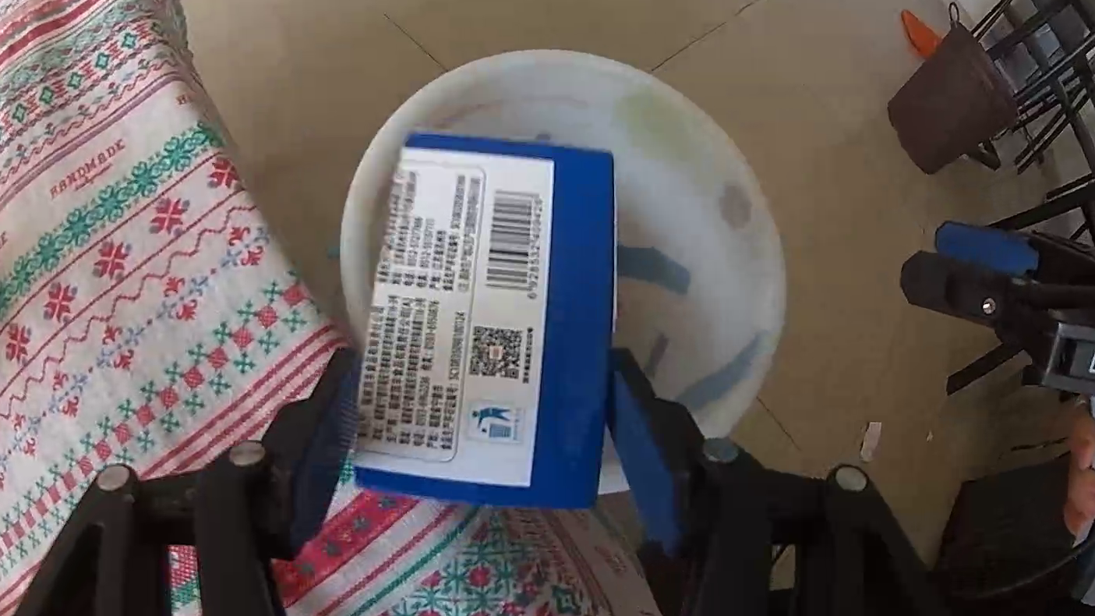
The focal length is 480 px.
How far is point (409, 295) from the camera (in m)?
0.102
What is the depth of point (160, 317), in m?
0.133
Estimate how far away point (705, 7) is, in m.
0.756
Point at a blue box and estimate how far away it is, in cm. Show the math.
Position in the image: (486, 354)
Edges: (372, 312), (612, 332)
Span in the image = √((612 - 372)² + (332 - 312)²) = 241 px
Real span ≈ 5.3 cm
Depth = focal length · real span / span in the image = 480 · 5.3 / 241 = 10.6 cm
